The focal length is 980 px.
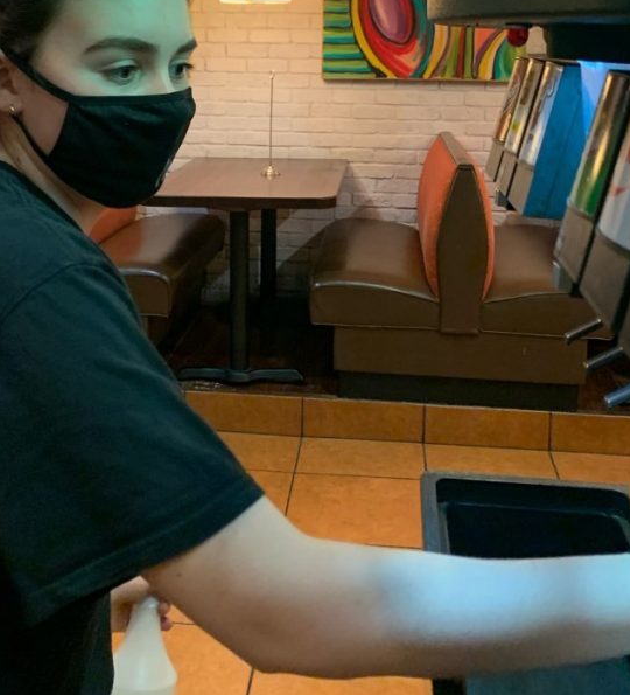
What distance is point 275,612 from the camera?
28.5 inches

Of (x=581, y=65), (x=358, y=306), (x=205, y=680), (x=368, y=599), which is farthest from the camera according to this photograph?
(x=358, y=306)

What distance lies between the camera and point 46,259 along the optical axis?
2.47 feet

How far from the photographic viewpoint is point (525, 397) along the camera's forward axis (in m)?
3.94

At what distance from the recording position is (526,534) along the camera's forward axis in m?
1.41

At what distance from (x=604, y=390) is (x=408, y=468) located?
102cm

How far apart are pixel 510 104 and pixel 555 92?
0.26 m

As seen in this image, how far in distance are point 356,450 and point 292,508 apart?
57 centimetres

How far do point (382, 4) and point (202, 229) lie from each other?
4.91 ft

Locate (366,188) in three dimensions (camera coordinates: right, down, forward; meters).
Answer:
(0.28, -0.86, 5.26)

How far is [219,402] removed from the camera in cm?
399

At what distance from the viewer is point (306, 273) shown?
5.36 m

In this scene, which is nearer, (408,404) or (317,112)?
(408,404)

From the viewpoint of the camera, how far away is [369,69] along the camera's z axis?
5.07 metres

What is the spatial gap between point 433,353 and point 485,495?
2508mm

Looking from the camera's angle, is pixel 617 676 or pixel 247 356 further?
pixel 247 356

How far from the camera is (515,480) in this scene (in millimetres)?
1406

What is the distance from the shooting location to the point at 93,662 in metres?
1.04

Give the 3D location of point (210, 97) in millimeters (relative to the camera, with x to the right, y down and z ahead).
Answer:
(-566, -1355, 5201)

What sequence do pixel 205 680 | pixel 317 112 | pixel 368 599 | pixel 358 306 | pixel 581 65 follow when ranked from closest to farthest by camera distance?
pixel 368 599, pixel 581 65, pixel 205 680, pixel 358 306, pixel 317 112

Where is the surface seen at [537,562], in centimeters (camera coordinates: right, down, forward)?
(17, 17, 79)

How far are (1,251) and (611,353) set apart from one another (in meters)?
0.51

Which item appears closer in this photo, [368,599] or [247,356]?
[368,599]
